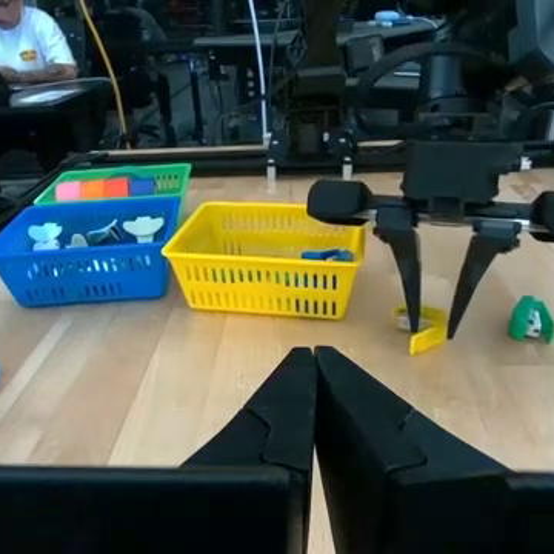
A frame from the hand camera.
If this photo were flipped top-to-bottom, on which side of centre would the blue basket located at x=113, y=271 be: right or left?
(A) left (B) right
Answer: A
To tow the green basket located at x=168, y=174 closer to the centre of the photo, which side of it should the rope be tied to, left or right?
(A) left (B) right
Answer: B
